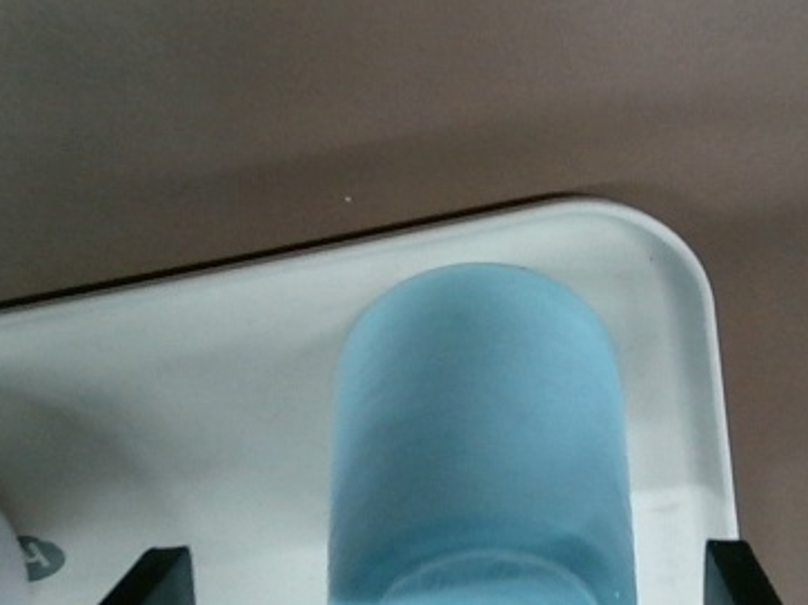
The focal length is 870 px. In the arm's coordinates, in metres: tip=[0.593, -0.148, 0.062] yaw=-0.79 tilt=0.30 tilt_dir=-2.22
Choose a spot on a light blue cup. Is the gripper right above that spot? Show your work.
Light blue cup: at (484, 537)
Spot straight below the gripper: (453, 560)
Offset right in the picture ≈ 0.006 m
Offset up in the picture ≈ 0.023 m
Picture right, in the arm's axes = (cos(yaw), sin(yaw)) = (cos(-0.79), sin(-0.79)) = (0.704, -0.710)
Picture up, in the arm's axes = (-sin(yaw), cos(yaw)) = (0.710, 0.704)
Move = offset right * picture right + offset up * picture up = 0.006 * (0.704, -0.710) + 0.023 * (0.710, 0.704) = (0.021, 0.012) m
Target = tip + move = (0.593, -0.148) + (0.021, 0.012) = (0.614, -0.136) m
Distance to move = sqrt(0.021^2 + 0.012^2) = 0.024 m
Lined up (within 0.02 m)? 0.024 >= 0.02, so no
